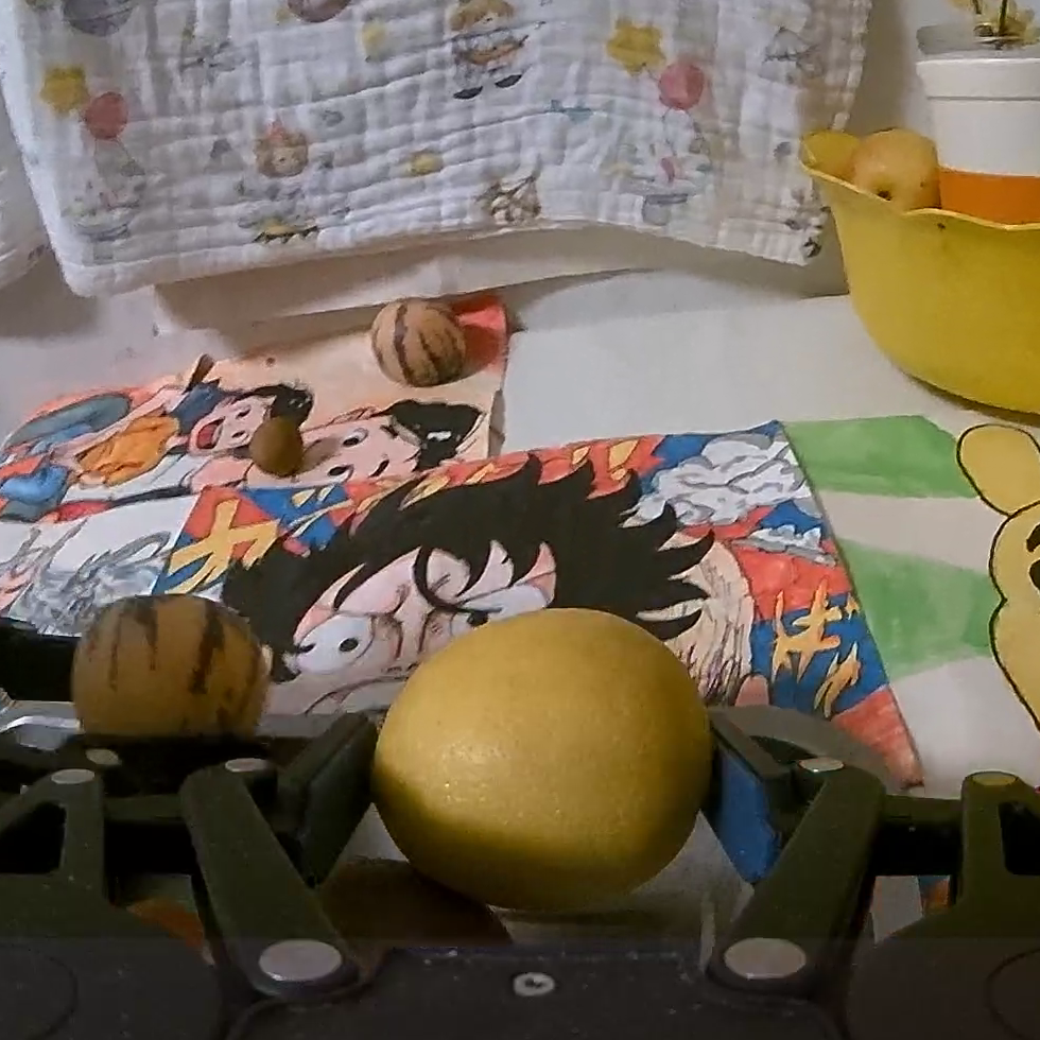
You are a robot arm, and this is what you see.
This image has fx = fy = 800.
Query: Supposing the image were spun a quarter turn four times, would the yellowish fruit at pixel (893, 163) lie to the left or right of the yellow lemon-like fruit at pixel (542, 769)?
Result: right
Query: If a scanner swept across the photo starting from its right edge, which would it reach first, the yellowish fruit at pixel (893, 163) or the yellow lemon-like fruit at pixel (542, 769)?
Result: the yellowish fruit
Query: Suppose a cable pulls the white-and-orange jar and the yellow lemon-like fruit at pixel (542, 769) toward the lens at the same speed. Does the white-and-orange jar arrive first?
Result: no
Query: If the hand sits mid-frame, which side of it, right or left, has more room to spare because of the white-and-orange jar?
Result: left
